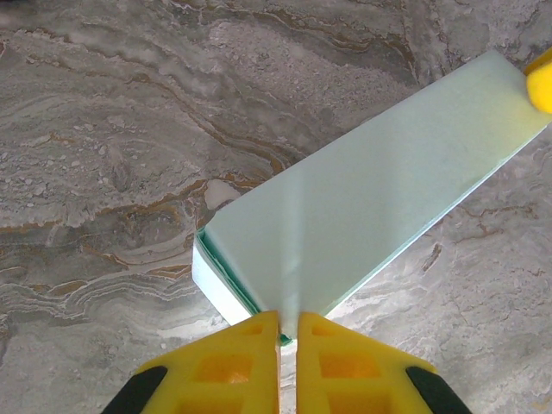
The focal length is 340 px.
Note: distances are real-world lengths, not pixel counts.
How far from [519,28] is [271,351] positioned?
1.339 ft

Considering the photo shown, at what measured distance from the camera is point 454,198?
11.5cm

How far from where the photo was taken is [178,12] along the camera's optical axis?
0.237 meters

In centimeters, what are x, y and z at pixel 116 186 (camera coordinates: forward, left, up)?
(19.3, 9.3, 1.2)

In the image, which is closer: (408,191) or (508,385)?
(408,191)

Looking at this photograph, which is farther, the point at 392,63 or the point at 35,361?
the point at 392,63

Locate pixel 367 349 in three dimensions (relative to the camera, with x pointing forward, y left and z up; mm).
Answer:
(69, -18, -29)

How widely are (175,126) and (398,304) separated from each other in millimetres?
180

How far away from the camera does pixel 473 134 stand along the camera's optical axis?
125 millimetres

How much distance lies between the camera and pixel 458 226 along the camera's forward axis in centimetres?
24.3

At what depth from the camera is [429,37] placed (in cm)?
29.3

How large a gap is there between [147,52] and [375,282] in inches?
8.33

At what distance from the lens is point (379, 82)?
0.868 ft

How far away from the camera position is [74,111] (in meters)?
0.199

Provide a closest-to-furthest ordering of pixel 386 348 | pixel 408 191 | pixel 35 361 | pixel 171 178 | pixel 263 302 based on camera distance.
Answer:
pixel 386 348 < pixel 263 302 < pixel 408 191 < pixel 35 361 < pixel 171 178

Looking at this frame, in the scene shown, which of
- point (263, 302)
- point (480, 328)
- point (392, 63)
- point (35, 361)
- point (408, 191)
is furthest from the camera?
point (392, 63)

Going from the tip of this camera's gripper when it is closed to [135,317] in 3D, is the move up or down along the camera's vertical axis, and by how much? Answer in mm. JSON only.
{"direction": "down", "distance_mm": 23}

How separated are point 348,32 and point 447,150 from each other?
19.3 cm

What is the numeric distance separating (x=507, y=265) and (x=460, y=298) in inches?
2.03

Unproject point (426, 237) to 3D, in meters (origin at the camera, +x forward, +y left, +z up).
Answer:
(0.234, -0.102, -0.021)

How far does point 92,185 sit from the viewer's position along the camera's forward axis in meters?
0.190

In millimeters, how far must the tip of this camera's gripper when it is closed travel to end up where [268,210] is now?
36

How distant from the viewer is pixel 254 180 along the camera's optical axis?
0.703ft

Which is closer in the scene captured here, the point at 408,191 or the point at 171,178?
the point at 408,191

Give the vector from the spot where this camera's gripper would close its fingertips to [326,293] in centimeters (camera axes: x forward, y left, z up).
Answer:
(0.3, -1.2, 1.1)

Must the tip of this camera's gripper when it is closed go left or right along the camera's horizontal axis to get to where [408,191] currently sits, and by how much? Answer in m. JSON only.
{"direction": "right", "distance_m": 0.041}

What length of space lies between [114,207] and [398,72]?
0.766 feet
